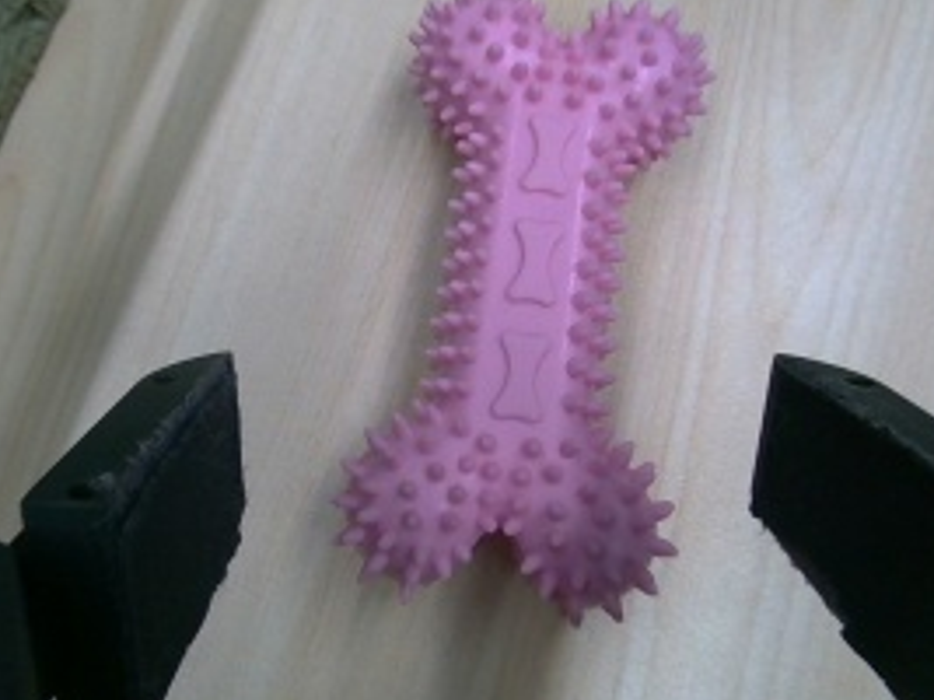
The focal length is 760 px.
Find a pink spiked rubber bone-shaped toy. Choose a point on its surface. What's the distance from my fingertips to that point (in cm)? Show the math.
Where the fingertips would meet: pixel (498, 404), depth: about 11.4 cm
Pink spiked rubber bone-shaped toy: pixel (561, 110), depth: about 13.9 cm
Forward = object depth - fingertip depth = 13.9 - 11.4 = 2.5 cm
Right of the fingertips: about 1.4 cm
Down from the fingertips: about -5.2 cm
Distance = sqrt(forward^2 + right^2 + down^2) = sqrt(2.5^2 + 1.4^2 + (-5.2)^2) = 5.9 cm
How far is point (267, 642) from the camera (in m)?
0.15
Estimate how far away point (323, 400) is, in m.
0.16
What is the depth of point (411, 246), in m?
0.16
